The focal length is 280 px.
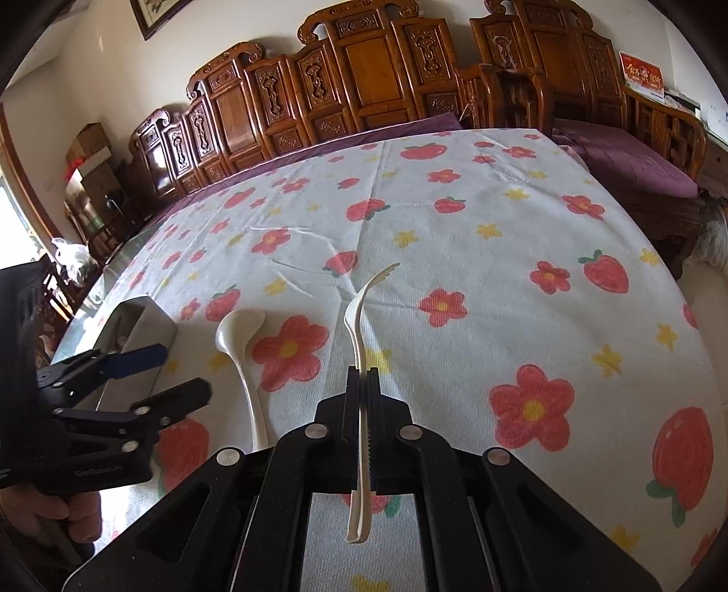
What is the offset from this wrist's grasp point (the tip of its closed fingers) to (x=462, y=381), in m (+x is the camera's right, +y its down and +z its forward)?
(0.061, 0.009, 0.032)

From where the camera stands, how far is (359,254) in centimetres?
27.0

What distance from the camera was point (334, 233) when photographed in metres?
0.309

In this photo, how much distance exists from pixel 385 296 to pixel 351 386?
5.03 inches

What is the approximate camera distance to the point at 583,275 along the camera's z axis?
0.584 feet

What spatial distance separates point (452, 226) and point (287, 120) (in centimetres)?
117.7

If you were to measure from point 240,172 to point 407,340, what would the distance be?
1360 mm

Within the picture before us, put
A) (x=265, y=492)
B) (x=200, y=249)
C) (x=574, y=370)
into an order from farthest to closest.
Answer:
(x=200, y=249) > (x=574, y=370) > (x=265, y=492)

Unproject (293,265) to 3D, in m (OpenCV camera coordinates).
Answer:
(-0.074, -0.045, 0.292)

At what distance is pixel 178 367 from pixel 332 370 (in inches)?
7.04

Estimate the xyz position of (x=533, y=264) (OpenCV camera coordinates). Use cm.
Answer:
(14.2, -3.6, 20.1)

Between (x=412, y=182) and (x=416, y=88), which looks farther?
(x=416, y=88)

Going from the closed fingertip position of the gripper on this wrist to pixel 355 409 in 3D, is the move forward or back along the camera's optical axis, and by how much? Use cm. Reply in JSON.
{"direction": "back", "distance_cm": 3.7}

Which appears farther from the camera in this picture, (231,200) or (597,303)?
(231,200)

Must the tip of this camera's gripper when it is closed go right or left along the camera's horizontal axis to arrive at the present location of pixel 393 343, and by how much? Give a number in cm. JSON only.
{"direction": "right", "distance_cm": 2.0}

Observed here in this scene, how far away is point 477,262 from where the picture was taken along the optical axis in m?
0.220

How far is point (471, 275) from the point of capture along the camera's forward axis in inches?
8.40

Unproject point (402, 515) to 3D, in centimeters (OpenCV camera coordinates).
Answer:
(2.2, 11.2, 11.9)

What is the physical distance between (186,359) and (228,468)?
0.239 metres

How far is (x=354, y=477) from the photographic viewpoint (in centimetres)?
6.7

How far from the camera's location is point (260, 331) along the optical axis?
0.240 meters

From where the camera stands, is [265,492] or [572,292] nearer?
[265,492]

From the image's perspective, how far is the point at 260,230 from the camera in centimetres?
37.6

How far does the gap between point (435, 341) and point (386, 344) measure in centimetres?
3.5

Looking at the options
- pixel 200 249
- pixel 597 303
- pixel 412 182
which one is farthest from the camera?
pixel 200 249

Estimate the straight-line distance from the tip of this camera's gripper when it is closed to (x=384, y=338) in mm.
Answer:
73

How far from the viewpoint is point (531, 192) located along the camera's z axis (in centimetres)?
26.5
